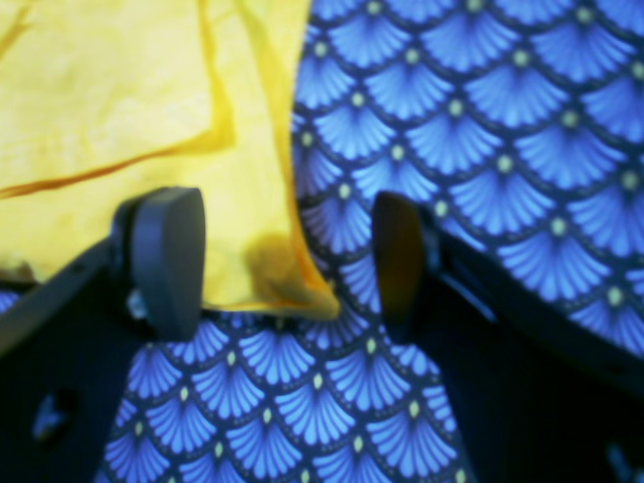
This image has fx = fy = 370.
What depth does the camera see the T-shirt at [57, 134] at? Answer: The range from the camera to the T-shirt at [57, 134] is 0.159 m.
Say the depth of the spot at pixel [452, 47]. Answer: From the lens, the spot at pixel [452, 47] is about 0.153 m away.
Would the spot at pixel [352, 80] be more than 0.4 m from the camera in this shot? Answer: no
